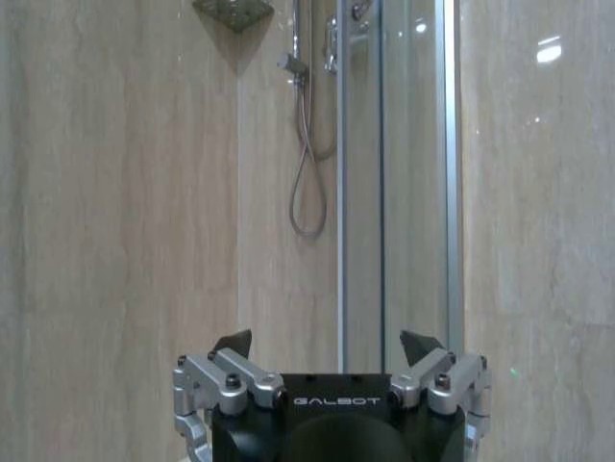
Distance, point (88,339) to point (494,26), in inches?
Roughly 48.7 in.
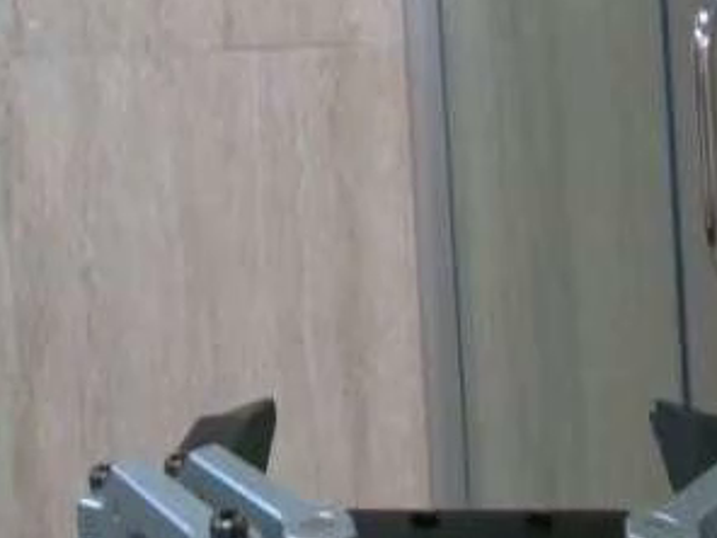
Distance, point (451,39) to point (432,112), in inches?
Roughly 2.5 in.
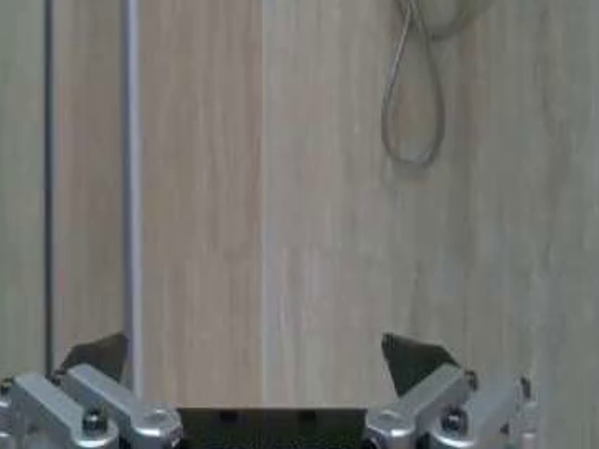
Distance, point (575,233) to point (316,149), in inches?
Roughly 20.6 in.
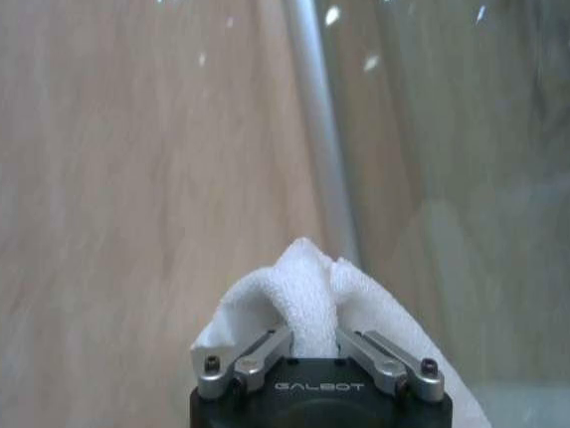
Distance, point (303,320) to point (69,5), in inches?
Roughly 8.3 in.
